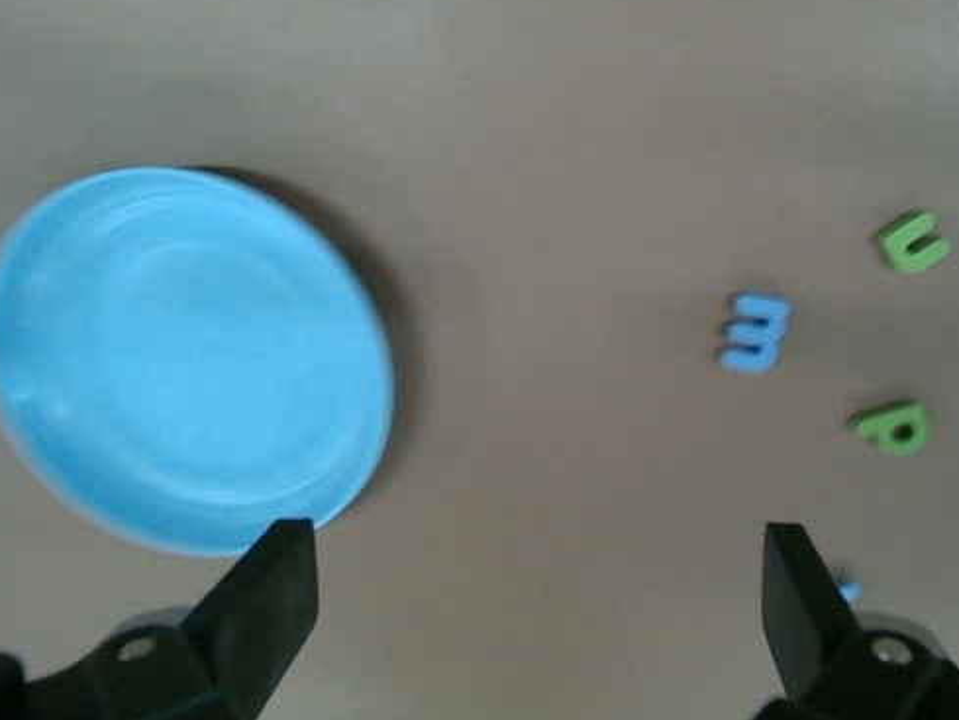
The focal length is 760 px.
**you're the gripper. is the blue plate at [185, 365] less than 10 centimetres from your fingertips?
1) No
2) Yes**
1) No

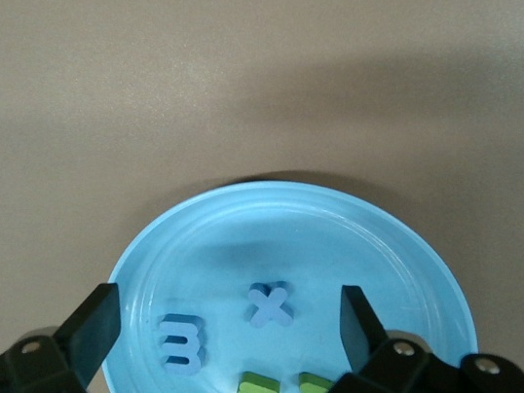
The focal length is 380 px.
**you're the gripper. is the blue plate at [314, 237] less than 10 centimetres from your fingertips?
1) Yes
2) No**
1) Yes

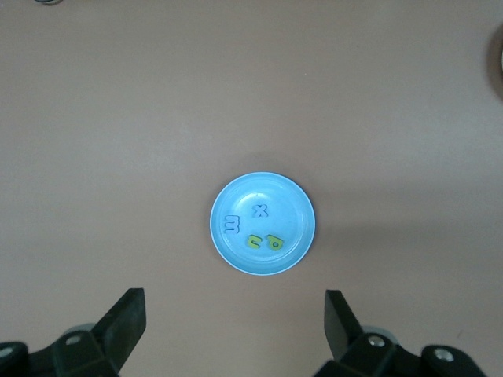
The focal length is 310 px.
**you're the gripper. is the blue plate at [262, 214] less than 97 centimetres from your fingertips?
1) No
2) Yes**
2) Yes

